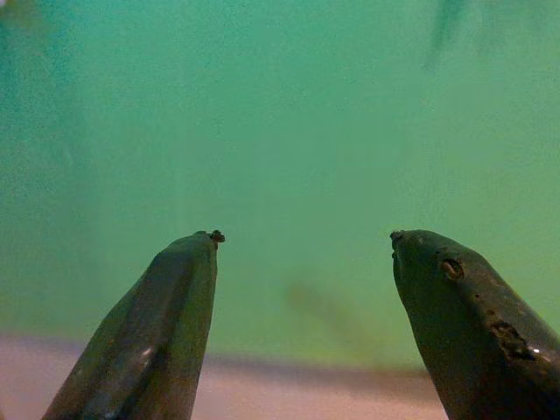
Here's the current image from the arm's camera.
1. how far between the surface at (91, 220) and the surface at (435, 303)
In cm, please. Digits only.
16.6
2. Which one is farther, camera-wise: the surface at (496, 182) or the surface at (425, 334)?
surface at (496, 182)
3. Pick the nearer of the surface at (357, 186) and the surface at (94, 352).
surface at (94, 352)
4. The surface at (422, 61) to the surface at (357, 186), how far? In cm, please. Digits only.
5.9
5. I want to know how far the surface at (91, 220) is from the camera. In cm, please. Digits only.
17.9
